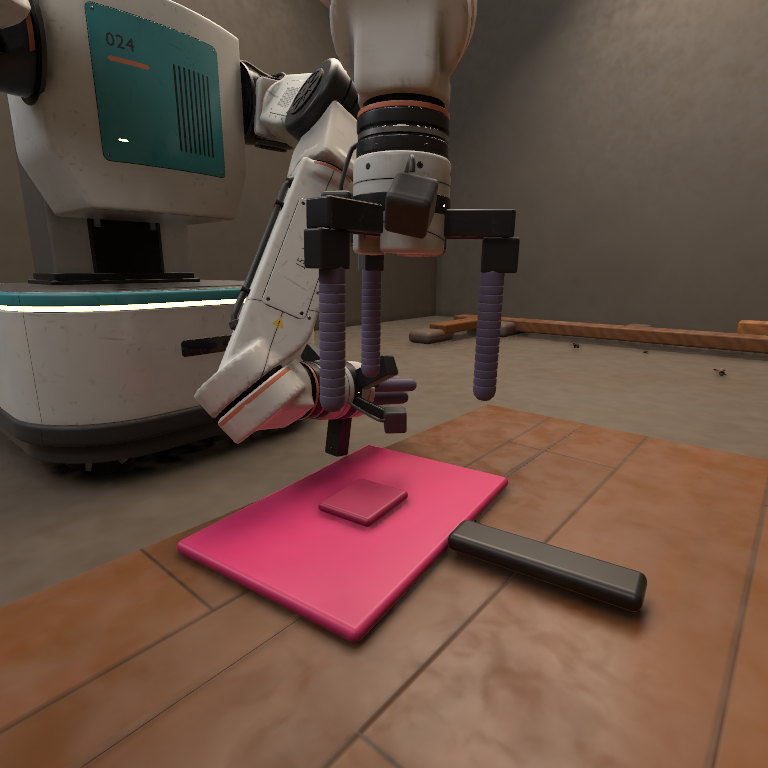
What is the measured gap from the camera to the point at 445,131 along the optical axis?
1.053 feet

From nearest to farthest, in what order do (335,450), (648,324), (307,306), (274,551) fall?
(274,551)
(307,306)
(335,450)
(648,324)

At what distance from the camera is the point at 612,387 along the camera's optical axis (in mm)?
1195

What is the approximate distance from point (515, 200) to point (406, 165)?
2505 millimetres

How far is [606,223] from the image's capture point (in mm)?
2276

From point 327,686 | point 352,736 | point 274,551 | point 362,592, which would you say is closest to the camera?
point 352,736

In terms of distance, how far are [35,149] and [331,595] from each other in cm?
74.5

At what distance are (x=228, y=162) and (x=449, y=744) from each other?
0.85 meters

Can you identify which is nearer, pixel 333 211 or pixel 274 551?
pixel 333 211

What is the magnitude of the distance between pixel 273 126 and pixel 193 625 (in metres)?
0.72

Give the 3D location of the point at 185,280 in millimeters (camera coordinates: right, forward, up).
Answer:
(-399, 972, 208)

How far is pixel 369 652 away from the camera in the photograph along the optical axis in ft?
0.99

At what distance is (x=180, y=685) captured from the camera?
0.908ft

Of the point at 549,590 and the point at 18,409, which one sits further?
the point at 18,409

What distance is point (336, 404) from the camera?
31.6 cm

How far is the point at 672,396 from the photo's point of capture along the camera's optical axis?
3.645 feet

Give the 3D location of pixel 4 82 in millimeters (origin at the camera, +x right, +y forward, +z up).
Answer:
(-478, 610, 380)

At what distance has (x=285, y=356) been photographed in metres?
0.47

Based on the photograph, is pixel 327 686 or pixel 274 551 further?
pixel 274 551

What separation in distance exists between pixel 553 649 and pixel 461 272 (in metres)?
2.68

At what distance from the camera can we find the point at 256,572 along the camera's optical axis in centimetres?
36.2

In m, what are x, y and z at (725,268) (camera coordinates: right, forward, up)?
(1.419, 2.011, 0.480)

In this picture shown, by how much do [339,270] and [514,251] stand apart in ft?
0.40
